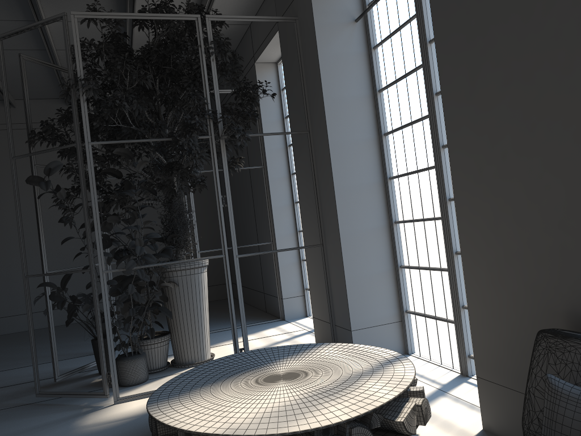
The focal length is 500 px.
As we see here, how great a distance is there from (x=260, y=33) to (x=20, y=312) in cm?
670

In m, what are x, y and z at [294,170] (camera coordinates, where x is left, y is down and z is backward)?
(-0.05, -0.70, -7.30)

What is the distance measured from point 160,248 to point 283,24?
5999 mm

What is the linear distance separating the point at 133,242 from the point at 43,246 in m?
1.34

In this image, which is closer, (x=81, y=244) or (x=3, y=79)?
(x=3, y=79)

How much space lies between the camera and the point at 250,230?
8618 millimetres

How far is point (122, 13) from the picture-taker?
14.8 ft

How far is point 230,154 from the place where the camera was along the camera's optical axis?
947 cm

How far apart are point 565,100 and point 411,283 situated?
8.75 feet

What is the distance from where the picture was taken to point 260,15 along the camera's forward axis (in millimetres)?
6822

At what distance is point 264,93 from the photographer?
18.1ft

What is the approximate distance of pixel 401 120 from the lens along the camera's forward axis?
450 centimetres

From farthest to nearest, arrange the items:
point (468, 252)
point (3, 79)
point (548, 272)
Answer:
point (3, 79) → point (468, 252) → point (548, 272)

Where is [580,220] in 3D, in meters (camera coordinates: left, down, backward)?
(-1.27, 0.01, -2.21)

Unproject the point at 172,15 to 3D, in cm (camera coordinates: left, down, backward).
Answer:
(109, -187, -464)

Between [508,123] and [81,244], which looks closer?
[508,123]

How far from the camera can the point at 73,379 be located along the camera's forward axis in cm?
532

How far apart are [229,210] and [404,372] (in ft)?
7.61

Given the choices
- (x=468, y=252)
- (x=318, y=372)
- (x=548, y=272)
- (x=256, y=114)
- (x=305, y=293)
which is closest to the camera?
(x=548, y=272)

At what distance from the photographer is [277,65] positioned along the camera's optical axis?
292 inches

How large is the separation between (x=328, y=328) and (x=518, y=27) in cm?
349

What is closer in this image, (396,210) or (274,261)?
(396,210)

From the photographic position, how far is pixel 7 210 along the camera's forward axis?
933 centimetres
